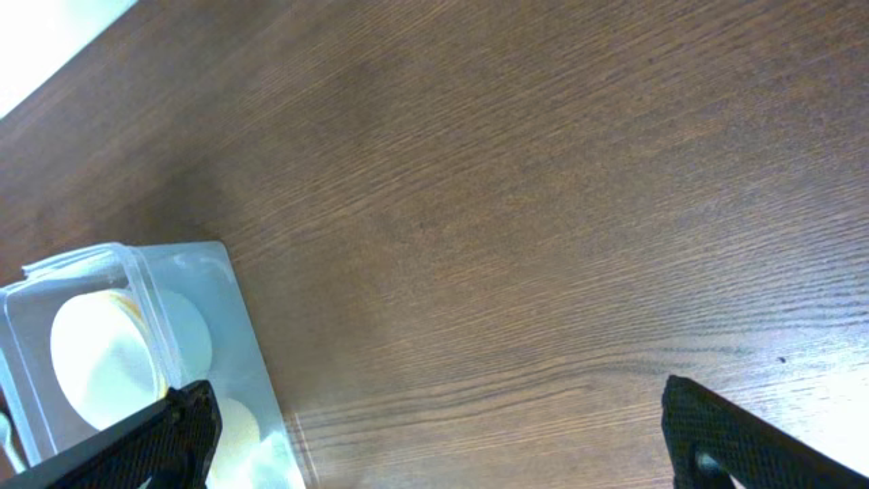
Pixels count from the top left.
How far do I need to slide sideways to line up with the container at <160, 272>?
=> Probably 196 mm to the left.
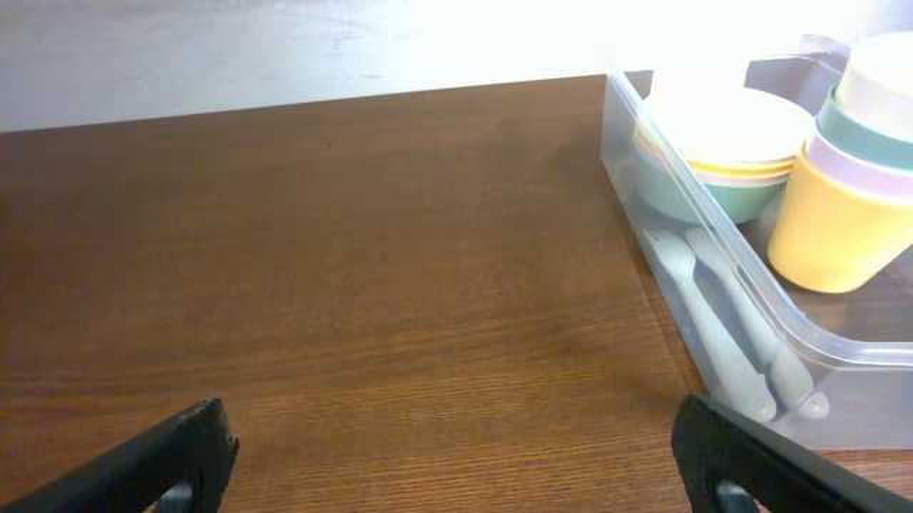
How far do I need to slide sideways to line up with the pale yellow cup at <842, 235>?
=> Probably 220 mm to the right.
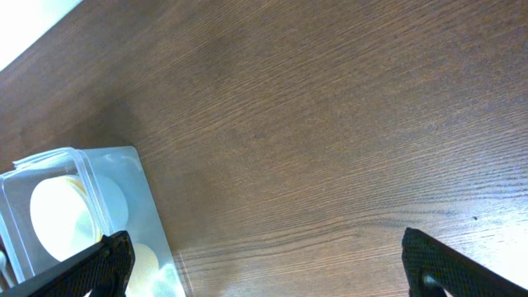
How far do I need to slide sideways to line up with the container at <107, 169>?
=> Probably 192 mm to the left.
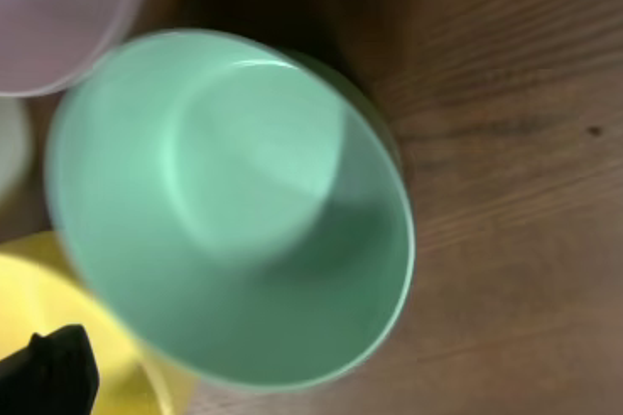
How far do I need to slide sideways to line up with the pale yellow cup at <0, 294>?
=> Probably 139 mm to the left.
